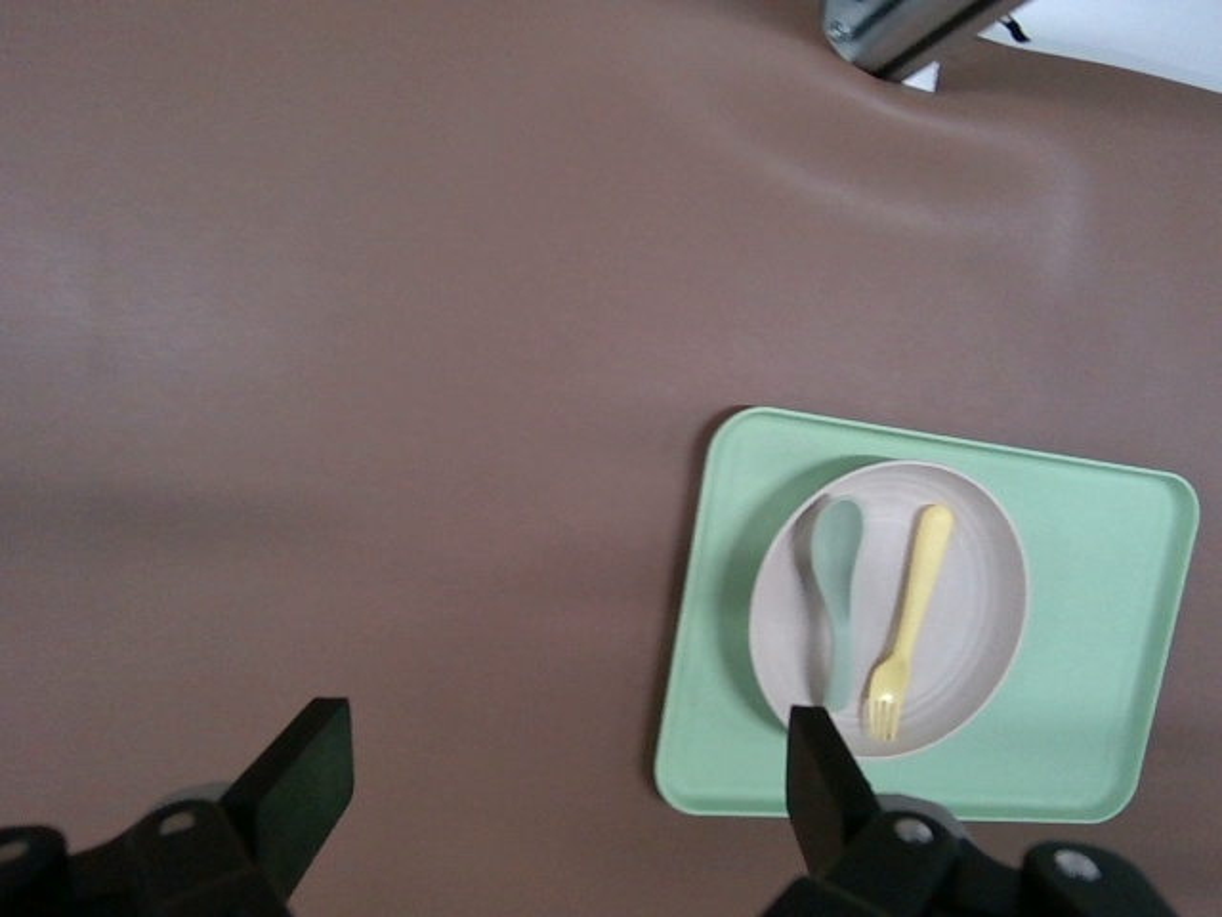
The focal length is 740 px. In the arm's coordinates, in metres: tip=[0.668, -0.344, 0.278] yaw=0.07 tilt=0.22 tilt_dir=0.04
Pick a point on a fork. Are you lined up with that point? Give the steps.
Fork: at (888, 682)
Where the gripper would land: (499, 531)
Gap right in the picture ≈ 0.247 m
Gap up in the picture ≈ -0.113 m
Picture right, in the arm's axes = (cos(yaw), sin(yaw)) = (cos(0.07), sin(0.07)) = (0.998, 0.070)
Picture up, in the arm's axes = (-sin(yaw), cos(yaw)) = (-0.070, 0.998)
Move = gap right × picture right + gap up × picture up = 0.247 × (0.998, 0.070) + (-0.113) × (-0.070, 0.998) = (0.254, -0.095) m
Goal = tip + move = (0.668, -0.344) + (0.254, -0.095) = (0.922, -0.439) m
Distance to move = √(0.254² + (-0.095)²) = 0.271 m
Lined up (within 0.02 m)? 0.271 ≥ 0.02, so no
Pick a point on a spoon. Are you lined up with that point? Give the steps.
Spoon: at (837, 526)
Where the gripper would land: (499, 531)
Gap right in the picture ≈ 0.204 m
Gap up in the picture ≈ -0.005 m
Picture right, in the arm's axes = (cos(yaw), sin(yaw)) = (cos(0.07), sin(0.07)) = (0.998, 0.070)
Picture up, in the arm's axes = (-sin(yaw), cos(yaw)) = (-0.070, 0.998)
Move = gap right × picture right + gap up × picture up = 0.204 × (0.998, 0.070) + (-0.005) × (-0.070, 0.998) = (0.204, 0.009) m
Goal = tip + move = (0.668, -0.344) + (0.204, 0.009) = (0.872, -0.335) m
Distance to move = √(0.204² + 0.009²) = 0.204 m
Lined up (within 0.02 m)? 0.204 ≥ 0.02, so no
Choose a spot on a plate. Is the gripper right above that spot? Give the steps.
Plate: at (969, 639)
Where the gripper would land: (499, 531)
Gap right in the picture ≈ 0.310 m
Gap up in the picture ≈ -0.092 m
Picture right, in the arm's axes = (cos(yaw), sin(yaw)) = (cos(0.07), sin(0.07)) = (0.998, 0.070)
Picture up, in the arm's axes = (-sin(yaw), cos(yaw)) = (-0.070, 0.998)
Move = gap right × picture right + gap up × picture up = 0.310 × (0.998, 0.070) + (-0.092) × (-0.070, 0.998) = (0.316, -0.070) m
Goal = tip + move = (0.668, -0.344) + (0.316, -0.070) = (0.984, -0.414) m
Distance to move = √(0.316² + (-0.070)²) = 0.324 m
Lined up (within 0.02 m)? 0.324 ≥ 0.02, so no
